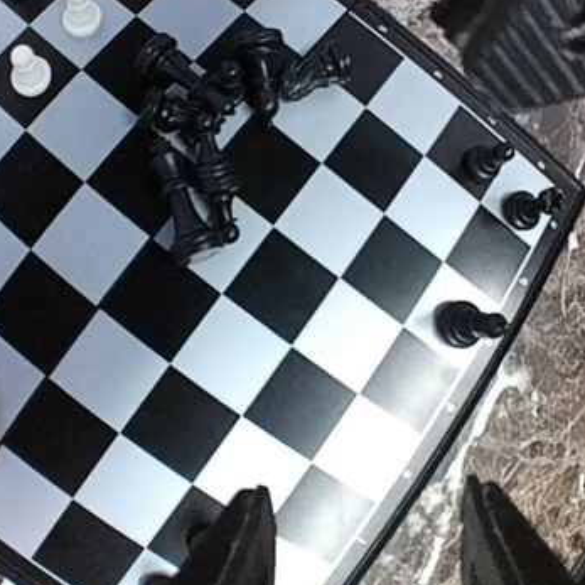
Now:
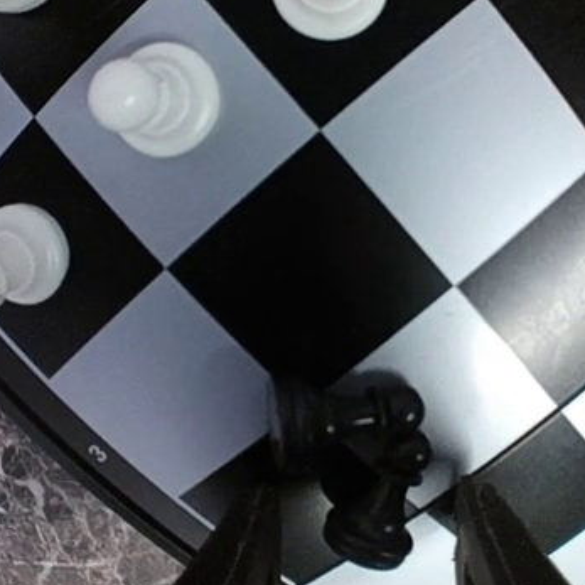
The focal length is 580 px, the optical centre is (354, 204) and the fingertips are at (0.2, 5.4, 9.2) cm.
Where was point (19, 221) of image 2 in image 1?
out of view
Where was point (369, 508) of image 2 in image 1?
out of view
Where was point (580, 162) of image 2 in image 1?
[20, 255]
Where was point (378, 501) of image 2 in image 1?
out of view
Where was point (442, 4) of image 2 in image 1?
out of view
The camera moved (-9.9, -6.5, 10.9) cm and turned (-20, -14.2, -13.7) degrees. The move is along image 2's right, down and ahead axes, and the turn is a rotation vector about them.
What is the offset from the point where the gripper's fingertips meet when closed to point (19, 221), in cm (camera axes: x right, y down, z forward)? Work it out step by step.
Match in image 1: out of view, so can't triangulate
Depth ~ 7.7 cm
Right of the camera ~ -5.0 cm
Down from the camera ~ 0.3 cm
From the fingertips = (right, down, depth) - fingertips = (-5.0, 0.3, 7.7) - (0.2, 5.4, 9.2) = (-5.2, -5.1, -1.5) cm
Between the fingers? no
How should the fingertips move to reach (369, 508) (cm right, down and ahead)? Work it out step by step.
Match in image 1: out of view, so can't triangulate
Depth ~ 8.6 cm
Right of the camera ~ 0.2 cm
Down from the camera ~ 5.0 cm
From the fingertips = (right, down, depth) - fingertips = (0.2, 5.0, 8.6) - (0.2, 5.4, 9.2) = (0.0, -0.4, -0.6) cm
Between the fingers? yes
